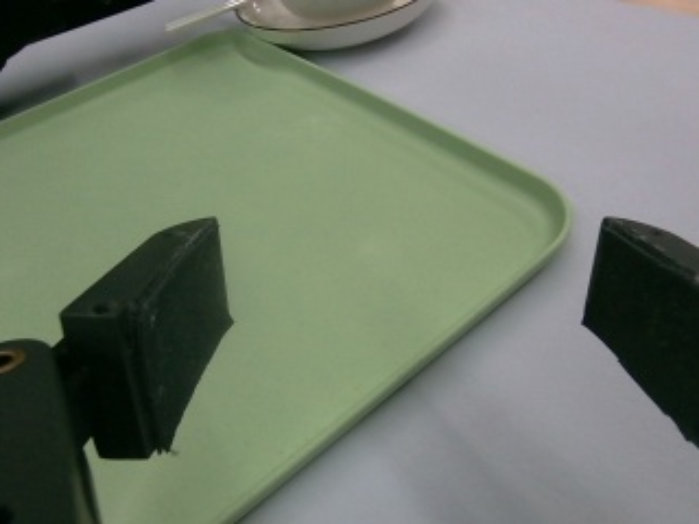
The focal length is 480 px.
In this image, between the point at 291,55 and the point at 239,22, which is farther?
the point at 239,22

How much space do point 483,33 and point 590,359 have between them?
0.975ft

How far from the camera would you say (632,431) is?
14.9cm

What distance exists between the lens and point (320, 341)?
0.197m

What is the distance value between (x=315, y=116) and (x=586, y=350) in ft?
0.743

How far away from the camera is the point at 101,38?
53.2 centimetres

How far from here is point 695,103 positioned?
259 millimetres

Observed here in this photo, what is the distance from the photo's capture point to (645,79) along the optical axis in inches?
11.28

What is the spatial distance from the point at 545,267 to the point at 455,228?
1.80 inches

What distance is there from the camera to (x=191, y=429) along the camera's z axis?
18.3 cm

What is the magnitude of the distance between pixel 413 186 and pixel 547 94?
0.399 ft

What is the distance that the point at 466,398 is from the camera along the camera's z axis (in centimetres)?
17.0

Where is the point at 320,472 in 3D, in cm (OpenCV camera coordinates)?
(-1.0, 7.2, 16.4)

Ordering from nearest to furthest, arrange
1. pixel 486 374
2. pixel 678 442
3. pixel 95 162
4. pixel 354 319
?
pixel 678 442 → pixel 486 374 → pixel 354 319 → pixel 95 162

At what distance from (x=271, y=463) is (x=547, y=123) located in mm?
237

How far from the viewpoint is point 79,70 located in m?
0.471

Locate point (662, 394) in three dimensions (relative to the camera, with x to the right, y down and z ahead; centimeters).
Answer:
(5.6, 2.3, 8.0)

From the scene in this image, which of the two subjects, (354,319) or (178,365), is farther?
(354,319)

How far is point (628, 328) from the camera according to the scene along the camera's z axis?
8.8cm

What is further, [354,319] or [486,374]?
[354,319]

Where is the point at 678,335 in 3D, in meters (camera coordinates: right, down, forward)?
(0.055, 0.012, 0.075)

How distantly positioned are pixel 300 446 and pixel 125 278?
0.362 feet

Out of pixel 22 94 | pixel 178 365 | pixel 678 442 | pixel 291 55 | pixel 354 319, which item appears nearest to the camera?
pixel 178 365
